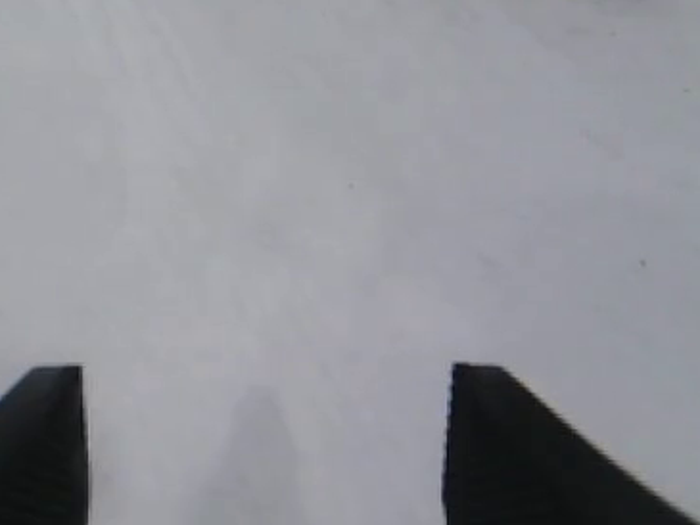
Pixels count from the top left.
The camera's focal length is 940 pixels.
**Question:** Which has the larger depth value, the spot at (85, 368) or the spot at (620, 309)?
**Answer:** the spot at (620, 309)

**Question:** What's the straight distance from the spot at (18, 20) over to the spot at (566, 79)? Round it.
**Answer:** 0.17 m

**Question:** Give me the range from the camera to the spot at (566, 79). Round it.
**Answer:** 0.31 m

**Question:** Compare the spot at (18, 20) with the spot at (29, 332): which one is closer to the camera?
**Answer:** the spot at (29, 332)

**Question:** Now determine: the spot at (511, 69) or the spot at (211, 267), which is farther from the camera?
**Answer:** the spot at (511, 69)

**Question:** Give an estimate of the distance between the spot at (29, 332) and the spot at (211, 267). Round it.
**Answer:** 0.05 m

